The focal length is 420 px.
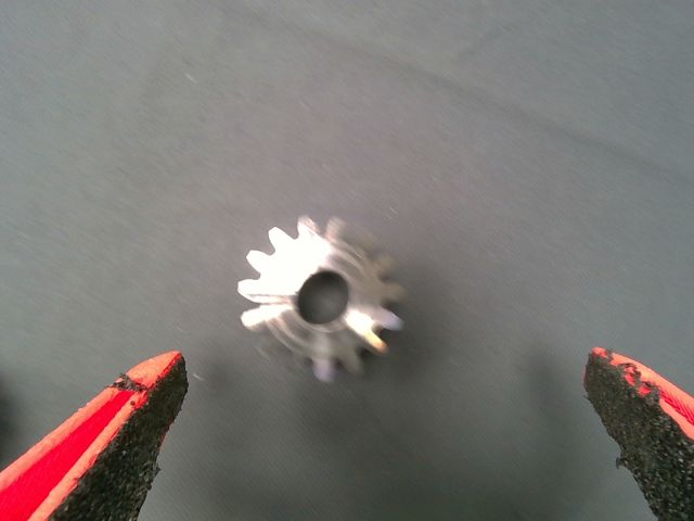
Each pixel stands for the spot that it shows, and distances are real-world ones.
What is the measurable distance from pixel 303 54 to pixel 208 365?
0.099 metres

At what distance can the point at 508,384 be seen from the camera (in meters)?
0.133

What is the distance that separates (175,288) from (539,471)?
0.126 metres

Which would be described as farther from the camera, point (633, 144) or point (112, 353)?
point (633, 144)

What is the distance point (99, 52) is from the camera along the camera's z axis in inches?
4.72

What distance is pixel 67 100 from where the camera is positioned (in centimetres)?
11.8

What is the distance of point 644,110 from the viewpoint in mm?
148

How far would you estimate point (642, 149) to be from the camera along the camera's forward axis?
14.6cm

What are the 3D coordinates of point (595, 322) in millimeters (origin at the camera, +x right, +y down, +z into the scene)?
(81, 23, 138)

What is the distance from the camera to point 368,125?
133mm

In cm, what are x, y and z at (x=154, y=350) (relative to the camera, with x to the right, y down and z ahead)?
(-5.6, 2.7, 11.8)

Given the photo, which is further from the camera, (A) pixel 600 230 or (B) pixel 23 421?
(A) pixel 600 230

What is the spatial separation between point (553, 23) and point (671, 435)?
0.447 feet

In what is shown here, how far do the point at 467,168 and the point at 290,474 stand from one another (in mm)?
109

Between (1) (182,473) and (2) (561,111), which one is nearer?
(1) (182,473)

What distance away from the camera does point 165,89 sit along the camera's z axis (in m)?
0.122

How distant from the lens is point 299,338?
0.341 feet

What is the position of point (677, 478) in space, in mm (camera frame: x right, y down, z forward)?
(56, 38, 71)

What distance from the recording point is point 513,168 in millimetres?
139

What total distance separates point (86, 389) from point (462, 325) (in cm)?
11.1

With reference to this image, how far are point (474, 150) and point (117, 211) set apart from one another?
11.2 centimetres
